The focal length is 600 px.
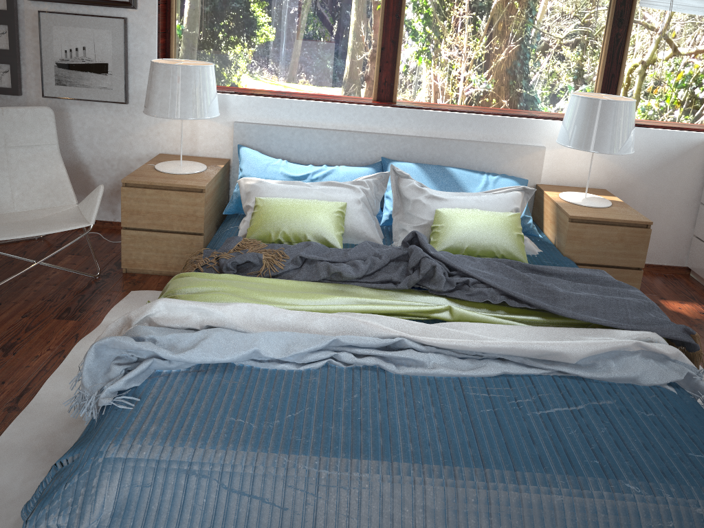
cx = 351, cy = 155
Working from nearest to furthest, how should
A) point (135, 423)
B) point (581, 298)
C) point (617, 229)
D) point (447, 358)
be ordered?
point (135, 423), point (447, 358), point (581, 298), point (617, 229)

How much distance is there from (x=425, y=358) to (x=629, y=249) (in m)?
1.65

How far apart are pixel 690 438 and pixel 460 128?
213cm

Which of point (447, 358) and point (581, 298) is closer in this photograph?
point (447, 358)

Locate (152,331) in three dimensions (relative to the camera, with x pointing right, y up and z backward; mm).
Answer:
(-631, -560, -1903)

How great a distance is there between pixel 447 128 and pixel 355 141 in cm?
56

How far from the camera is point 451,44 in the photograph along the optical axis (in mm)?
3632

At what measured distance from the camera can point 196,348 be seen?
1.83 m

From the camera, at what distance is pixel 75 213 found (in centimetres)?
310

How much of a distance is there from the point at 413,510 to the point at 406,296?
928 mm

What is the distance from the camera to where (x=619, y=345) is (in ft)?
6.58

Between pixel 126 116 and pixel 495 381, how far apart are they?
265 cm

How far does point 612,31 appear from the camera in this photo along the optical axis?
11.8 ft

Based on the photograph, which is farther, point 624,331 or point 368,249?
point 368,249

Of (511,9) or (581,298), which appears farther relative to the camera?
(511,9)

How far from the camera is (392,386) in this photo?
187cm

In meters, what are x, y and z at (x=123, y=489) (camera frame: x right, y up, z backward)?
(-0.55, -0.81, -1.45)

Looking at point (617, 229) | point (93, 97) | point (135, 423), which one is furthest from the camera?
point (93, 97)

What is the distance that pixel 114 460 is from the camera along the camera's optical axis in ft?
4.89

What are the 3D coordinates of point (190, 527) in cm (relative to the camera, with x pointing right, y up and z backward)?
(-38, -87, -140)

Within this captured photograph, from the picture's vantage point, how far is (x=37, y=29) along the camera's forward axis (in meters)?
3.50

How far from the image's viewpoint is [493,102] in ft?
12.2

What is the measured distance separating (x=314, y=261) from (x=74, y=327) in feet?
3.62
